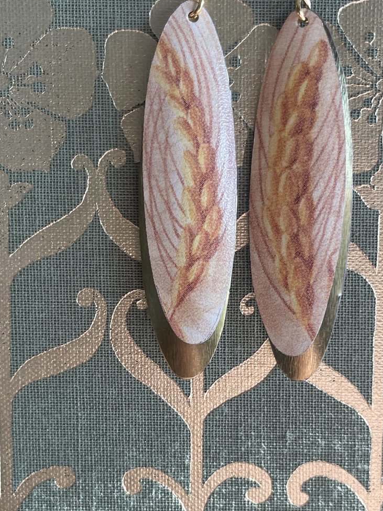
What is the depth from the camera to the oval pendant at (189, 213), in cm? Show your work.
Edge pixels: (189, 1), (189, 378)
Real size across the line of sight ≈ 6.9 cm
Apparent size = 378 - 1 = 377 px
Focal length ≈ 750 px
Distance from the camera = focal length × real size / apparent size = 750 × 6.9 / 377 = 13.7 cm
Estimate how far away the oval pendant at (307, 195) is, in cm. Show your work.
Edge pixels: (307, 9), (307, 378)
Real size across the line of sight ≈ 6.7 cm
Apparent size = 378 - 9 = 369 px
Distance from the camera = focal length × real size / apparent size = 750 × 6.7 / 369 = 13.6 cm
